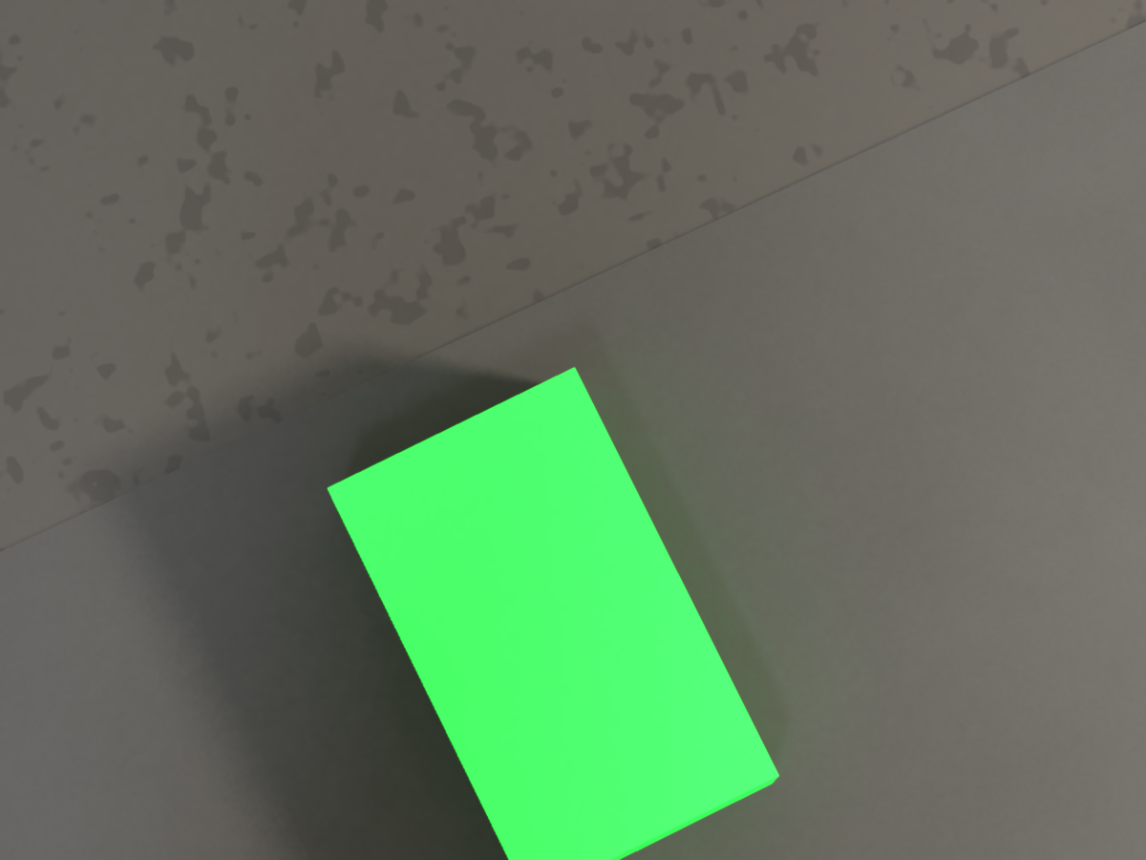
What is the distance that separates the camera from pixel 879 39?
620mm

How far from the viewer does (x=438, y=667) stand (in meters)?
0.584

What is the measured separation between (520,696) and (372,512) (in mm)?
35

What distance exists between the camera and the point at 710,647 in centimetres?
58.4

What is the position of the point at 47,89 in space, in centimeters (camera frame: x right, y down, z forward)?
(-8.3, -5.4, 61.8)

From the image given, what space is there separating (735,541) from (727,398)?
2.2cm

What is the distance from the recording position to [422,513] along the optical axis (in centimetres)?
58.7

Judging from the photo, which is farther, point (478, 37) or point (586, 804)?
point (478, 37)

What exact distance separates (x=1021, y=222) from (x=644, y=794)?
0.362 ft

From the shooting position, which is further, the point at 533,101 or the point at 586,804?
the point at 533,101

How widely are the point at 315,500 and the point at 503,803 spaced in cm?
6.0

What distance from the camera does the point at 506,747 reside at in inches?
22.91

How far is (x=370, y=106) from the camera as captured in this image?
0.618 meters

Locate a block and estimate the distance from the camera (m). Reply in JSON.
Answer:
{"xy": [553, 631], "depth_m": 0.585}

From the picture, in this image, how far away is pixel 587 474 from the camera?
23.15 inches

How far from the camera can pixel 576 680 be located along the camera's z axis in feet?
1.914

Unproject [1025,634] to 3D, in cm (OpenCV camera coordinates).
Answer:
(7.0, 3.2, 60.6)
